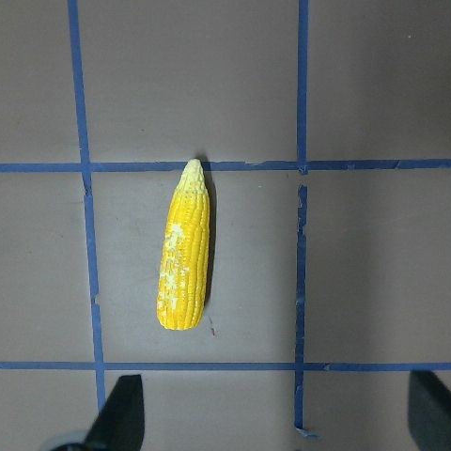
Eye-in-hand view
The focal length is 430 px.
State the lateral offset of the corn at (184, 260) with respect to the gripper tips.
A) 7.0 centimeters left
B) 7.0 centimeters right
A)
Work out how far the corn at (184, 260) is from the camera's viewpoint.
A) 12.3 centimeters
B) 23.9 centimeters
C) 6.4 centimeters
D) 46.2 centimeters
D)
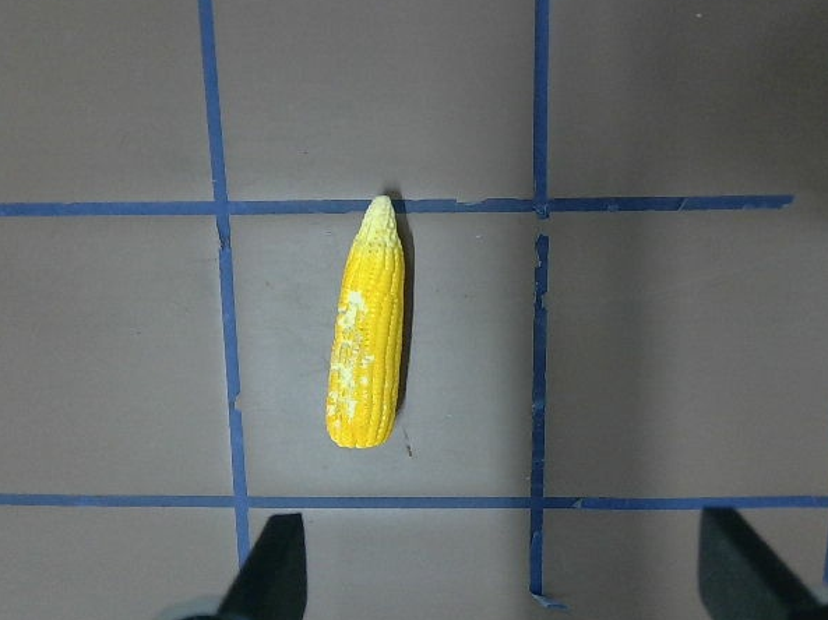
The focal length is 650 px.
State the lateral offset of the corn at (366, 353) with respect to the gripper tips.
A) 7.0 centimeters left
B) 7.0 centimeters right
A)
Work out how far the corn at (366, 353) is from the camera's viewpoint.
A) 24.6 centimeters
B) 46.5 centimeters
B)
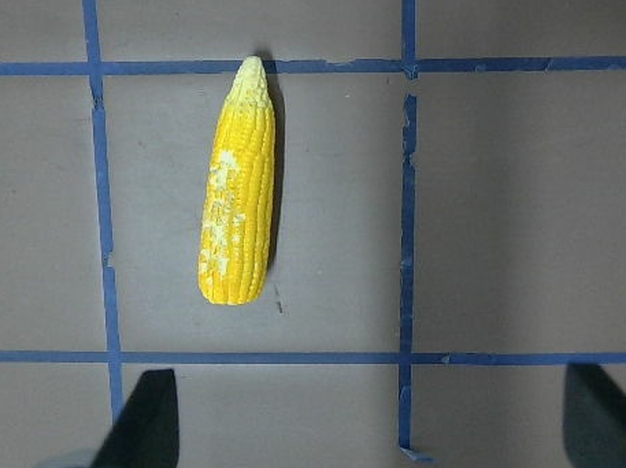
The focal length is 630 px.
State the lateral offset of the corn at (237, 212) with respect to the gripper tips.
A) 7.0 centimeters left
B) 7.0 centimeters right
A)
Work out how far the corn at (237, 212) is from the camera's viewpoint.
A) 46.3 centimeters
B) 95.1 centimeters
A)
